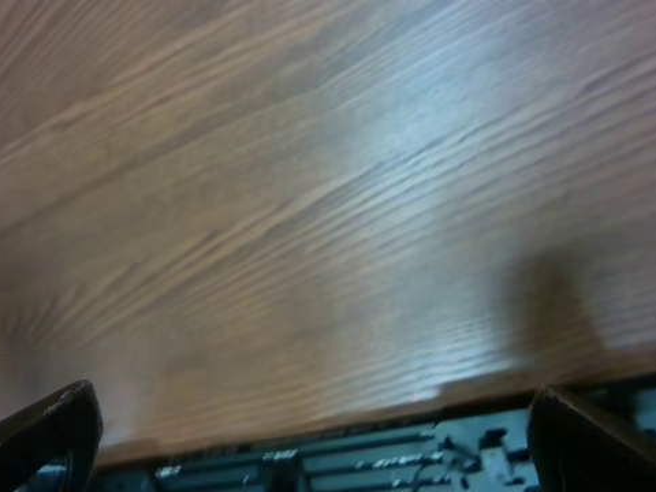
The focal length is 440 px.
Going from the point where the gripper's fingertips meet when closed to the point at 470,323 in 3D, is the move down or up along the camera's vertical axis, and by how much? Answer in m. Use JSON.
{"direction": "down", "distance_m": 0.024}

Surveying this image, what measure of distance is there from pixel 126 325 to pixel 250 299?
0.153 metres

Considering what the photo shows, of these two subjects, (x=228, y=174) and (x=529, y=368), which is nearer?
(x=529, y=368)

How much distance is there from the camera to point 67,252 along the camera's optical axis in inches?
17.94

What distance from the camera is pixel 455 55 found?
0.307 m

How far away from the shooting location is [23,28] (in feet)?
1.369

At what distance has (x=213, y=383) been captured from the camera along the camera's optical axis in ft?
1.412

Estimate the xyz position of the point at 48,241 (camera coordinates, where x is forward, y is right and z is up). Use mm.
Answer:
(461, -299, 5)

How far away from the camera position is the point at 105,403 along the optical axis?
485 mm

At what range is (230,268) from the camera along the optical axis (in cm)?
39.8

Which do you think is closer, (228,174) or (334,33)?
(334,33)

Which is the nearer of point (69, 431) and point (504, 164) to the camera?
point (69, 431)

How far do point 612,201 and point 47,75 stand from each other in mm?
497

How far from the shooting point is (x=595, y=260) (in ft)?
1.006

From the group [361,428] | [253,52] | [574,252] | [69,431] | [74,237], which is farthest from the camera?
[74,237]

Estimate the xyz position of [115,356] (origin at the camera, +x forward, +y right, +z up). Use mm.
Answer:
(465, -227, -118)

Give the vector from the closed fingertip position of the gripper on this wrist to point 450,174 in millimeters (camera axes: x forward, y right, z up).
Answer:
(229, 92, 86)

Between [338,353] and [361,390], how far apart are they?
37 mm

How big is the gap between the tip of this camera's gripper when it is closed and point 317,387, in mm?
314

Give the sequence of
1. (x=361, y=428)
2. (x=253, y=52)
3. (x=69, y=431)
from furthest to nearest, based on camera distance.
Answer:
(x=361, y=428)
(x=253, y=52)
(x=69, y=431)

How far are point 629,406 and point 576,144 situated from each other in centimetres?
17.8

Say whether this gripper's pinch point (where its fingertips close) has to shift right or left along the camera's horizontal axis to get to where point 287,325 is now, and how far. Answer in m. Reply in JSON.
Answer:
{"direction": "left", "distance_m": 0.032}

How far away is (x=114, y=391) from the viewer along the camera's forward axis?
0.477 metres

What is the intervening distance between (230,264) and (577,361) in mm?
285

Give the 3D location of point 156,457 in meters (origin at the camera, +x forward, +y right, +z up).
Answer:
(0.477, -0.188, -0.231)

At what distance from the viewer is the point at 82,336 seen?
0.474 metres

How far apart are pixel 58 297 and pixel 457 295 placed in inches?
16.38
